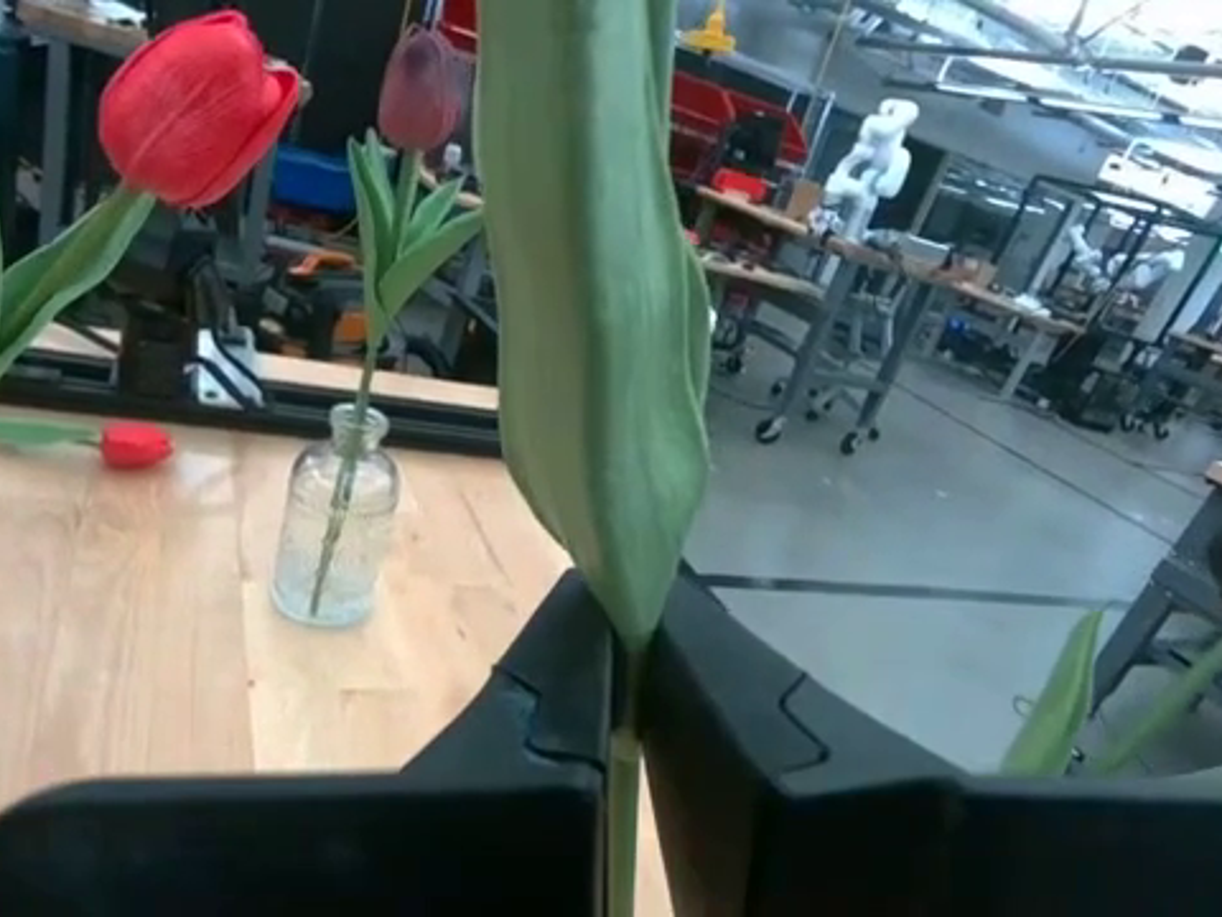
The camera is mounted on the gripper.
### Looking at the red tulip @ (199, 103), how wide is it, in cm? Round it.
Around 4 cm, I'd say.

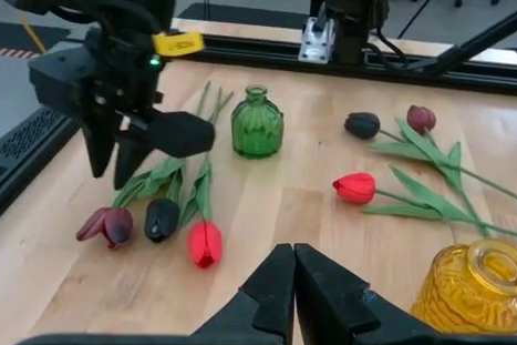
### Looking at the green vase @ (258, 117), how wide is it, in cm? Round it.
Around 6 cm, I'd say.

